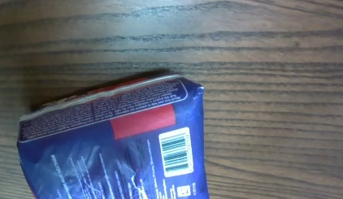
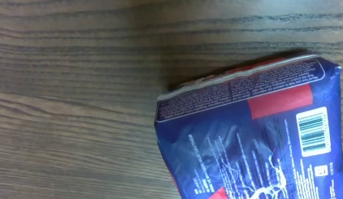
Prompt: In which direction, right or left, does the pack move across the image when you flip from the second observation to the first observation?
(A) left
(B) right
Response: A

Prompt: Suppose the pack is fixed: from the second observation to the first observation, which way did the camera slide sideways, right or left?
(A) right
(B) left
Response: A

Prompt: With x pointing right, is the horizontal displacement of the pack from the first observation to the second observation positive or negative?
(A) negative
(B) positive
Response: B

